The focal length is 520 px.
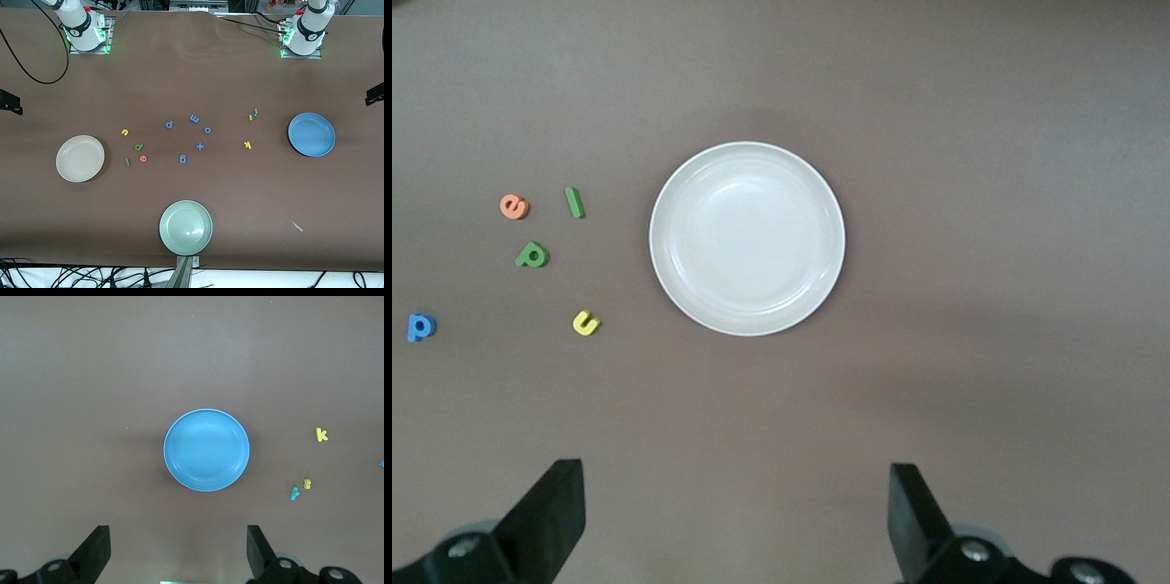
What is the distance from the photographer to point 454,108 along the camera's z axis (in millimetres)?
529

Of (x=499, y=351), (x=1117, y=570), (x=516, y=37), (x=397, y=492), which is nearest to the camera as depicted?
(x=1117, y=570)

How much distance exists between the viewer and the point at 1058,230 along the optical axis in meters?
0.539

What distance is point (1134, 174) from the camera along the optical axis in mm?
525

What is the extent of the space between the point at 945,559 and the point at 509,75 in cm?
58.7

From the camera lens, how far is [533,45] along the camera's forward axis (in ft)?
1.682

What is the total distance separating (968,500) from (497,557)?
611 mm

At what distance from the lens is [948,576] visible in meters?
0.097

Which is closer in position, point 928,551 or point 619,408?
point 928,551

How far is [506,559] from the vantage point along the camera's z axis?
0.107 m

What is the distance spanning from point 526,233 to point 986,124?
0.495 meters

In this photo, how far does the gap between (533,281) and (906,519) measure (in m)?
0.539

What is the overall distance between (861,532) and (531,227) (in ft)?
1.695

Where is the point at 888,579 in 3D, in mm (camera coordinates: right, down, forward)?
(131, 352, 638)

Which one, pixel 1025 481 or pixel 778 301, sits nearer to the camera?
pixel 778 301

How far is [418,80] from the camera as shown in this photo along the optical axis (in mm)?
524

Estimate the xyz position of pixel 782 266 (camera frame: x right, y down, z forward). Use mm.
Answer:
(1, -27, 552)

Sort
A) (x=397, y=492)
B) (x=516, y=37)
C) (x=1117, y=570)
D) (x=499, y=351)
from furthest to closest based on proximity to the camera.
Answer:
1. (x=397, y=492)
2. (x=499, y=351)
3. (x=516, y=37)
4. (x=1117, y=570)

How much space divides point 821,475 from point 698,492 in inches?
5.80

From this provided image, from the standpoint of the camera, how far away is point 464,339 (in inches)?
23.12

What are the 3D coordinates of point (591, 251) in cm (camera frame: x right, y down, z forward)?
(-20.5, -4.4, 55.9)

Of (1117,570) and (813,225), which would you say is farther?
(813,225)

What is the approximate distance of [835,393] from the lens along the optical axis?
58.6 centimetres
